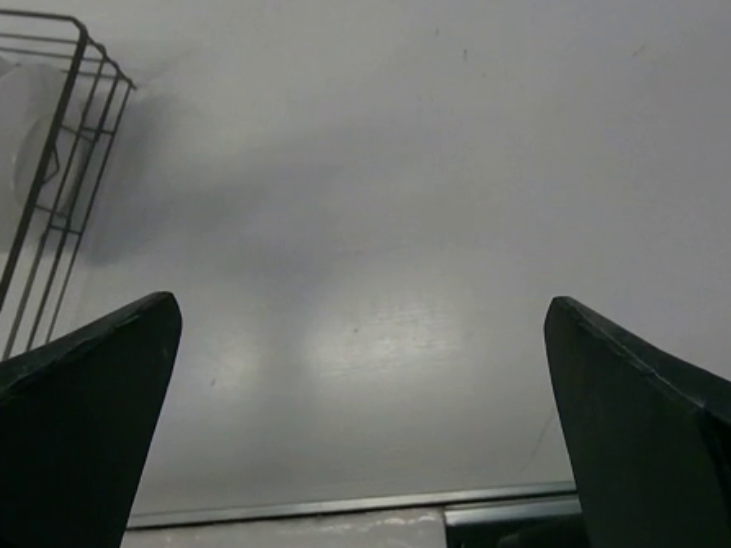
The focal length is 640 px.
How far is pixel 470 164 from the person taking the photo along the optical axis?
552 mm

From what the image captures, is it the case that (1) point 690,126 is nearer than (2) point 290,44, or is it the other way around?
(1) point 690,126

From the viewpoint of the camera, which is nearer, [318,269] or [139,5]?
[318,269]

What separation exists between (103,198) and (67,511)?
62.8 cm

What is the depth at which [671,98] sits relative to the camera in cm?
50.4

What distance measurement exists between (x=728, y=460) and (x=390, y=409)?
1.584 feet

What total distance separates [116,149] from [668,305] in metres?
0.557

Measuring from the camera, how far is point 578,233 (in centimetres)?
51.4

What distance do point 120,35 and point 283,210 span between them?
0.306 m

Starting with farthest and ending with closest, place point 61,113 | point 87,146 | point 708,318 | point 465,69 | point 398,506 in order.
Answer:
point 87,146 > point 61,113 > point 465,69 > point 398,506 > point 708,318

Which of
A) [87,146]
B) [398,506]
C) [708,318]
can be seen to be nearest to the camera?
[708,318]

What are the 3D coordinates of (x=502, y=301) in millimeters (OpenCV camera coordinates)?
(113, 22, 526)

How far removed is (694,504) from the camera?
0.079 metres

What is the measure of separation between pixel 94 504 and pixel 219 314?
50.6 centimetres

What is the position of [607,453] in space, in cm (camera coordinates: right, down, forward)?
(4.1, 3.0, 10.9)

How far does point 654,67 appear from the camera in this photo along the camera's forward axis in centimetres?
51.2

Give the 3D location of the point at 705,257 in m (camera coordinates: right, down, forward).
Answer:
(0.259, -0.012, 0.480)

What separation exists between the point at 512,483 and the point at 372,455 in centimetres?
11.6

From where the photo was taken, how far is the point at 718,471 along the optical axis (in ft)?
0.238

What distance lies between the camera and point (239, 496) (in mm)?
577

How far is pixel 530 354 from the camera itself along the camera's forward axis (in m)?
0.512

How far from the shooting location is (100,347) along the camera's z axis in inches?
4.46

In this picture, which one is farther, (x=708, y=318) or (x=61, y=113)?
(x=61, y=113)
